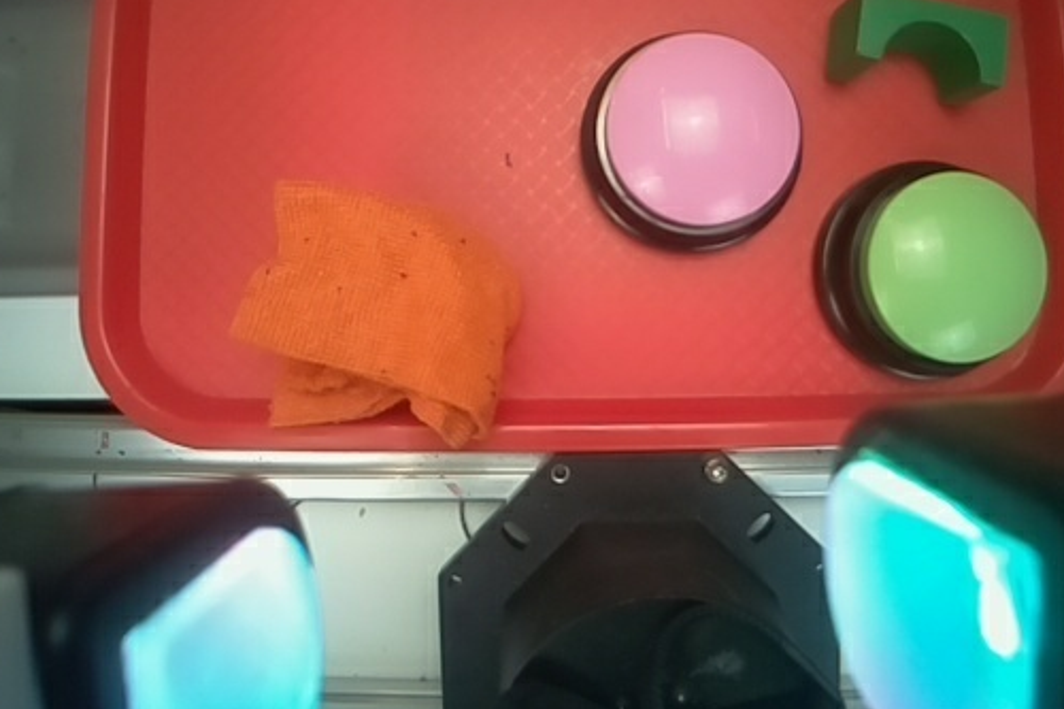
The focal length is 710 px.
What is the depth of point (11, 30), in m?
0.278
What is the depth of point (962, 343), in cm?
25.2
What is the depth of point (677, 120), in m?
0.256
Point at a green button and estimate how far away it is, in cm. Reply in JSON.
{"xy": [952, 267], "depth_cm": 25.3}
